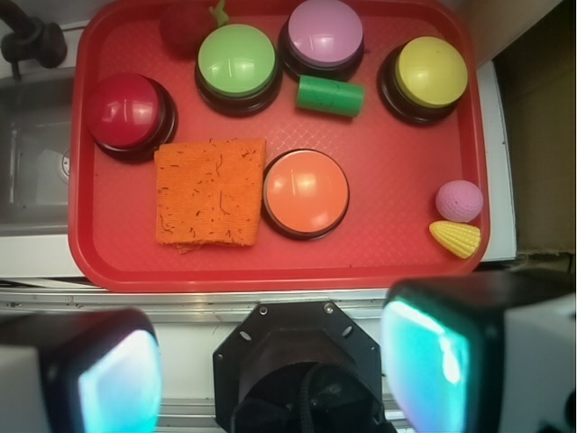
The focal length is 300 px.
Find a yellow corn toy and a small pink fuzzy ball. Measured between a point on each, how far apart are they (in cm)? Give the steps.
Yellow corn toy: at (455, 239), depth: about 27.3 cm
Small pink fuzzy ball: at (460, 201), depth: about 26.5 cm
Offset across the image: about 3.5 cm
Depth offset = 27.3 - 26.5 = 0.8 cm
Total distance = sqrt(offset across the image^2 + depth offset^2) = sqrt(3.5^2 + 0.8^2) = 3.6 cm
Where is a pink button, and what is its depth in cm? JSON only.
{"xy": [326, 31], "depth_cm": 26.4}
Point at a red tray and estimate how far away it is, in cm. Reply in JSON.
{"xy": [380, 253], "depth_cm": 29.3}
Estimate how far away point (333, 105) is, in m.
0.274
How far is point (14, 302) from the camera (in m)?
0.296
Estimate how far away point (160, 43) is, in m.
0.301
